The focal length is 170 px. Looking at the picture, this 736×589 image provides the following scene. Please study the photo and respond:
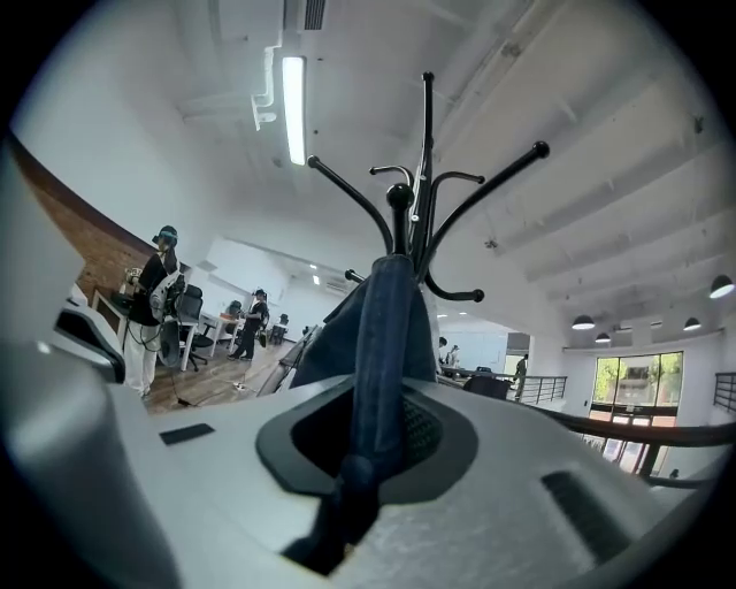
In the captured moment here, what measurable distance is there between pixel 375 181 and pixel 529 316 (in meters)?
4.864

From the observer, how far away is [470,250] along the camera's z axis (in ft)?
10.657

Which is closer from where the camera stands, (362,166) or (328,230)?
(362,166)

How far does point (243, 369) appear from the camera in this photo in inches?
105.87

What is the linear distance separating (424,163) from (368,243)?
2.780 meters

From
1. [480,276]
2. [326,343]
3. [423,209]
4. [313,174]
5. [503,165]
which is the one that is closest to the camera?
[326,343]

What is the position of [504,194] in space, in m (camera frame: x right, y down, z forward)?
(1.953, -1.388, 1.955)

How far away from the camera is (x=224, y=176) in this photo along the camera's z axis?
2064 mm

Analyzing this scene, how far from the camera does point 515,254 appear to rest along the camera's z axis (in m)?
3.020

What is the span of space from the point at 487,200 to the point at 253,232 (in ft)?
12.440

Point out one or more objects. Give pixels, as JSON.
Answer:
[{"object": "bag", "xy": [384, 334]}]

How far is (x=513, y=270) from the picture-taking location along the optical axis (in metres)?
3.406

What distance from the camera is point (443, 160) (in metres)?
1.812

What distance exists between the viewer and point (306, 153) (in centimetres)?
159.4

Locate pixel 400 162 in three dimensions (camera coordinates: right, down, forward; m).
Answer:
(0.426, -1.739, 2.031)

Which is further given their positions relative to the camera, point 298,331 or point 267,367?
point 298,331

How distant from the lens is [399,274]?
0.117m

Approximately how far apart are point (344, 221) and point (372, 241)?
1.967ft
